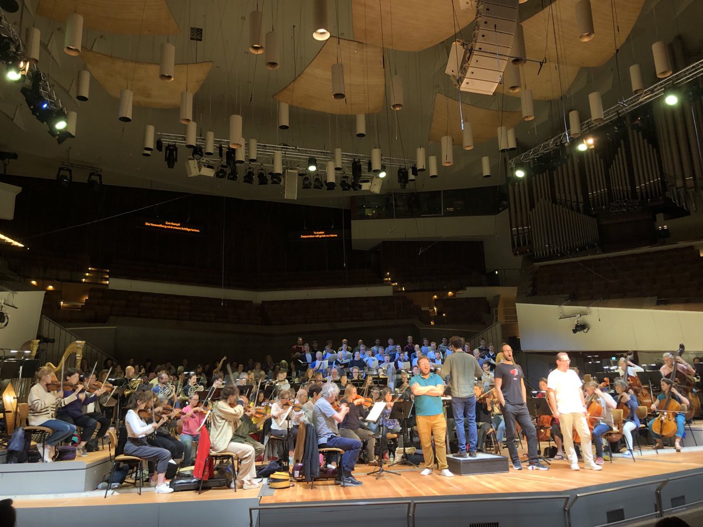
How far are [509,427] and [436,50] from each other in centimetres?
884

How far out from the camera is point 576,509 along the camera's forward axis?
430cm

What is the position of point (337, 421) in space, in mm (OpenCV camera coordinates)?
(-174, 1917, 6230)

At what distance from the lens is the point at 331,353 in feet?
46.9

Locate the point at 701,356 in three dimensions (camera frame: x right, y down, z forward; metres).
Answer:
(7.78, 2.08, 11.45)

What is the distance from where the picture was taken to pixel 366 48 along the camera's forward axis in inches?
411

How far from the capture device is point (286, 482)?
5.94 metres

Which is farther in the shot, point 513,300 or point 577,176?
point 513,300

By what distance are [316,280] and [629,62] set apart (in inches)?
503

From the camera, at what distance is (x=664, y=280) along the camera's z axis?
12.5 meters

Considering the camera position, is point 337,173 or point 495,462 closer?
point 495,462

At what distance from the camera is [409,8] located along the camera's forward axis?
878 cm

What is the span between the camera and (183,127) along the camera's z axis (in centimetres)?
1466

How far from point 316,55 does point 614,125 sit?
7.90 m

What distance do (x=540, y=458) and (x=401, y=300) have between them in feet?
40.9

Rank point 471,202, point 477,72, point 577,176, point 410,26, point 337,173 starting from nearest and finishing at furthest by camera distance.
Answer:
1. point 477,72
2. point 410,26
3. point 577,176
4. point 337,173
5. point 471,202

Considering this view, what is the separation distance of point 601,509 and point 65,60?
1268 centimetres

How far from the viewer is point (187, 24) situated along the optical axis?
35.0ft

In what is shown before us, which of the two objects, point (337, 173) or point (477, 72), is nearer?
point (477, 72)

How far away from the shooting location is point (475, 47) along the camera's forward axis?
6.92 metres

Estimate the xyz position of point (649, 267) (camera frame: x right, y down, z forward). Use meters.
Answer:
(7.55, 0.10, 13.02)

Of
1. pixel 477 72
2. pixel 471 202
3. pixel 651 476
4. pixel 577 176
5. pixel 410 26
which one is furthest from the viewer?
pixel 471 202

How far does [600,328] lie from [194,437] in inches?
435
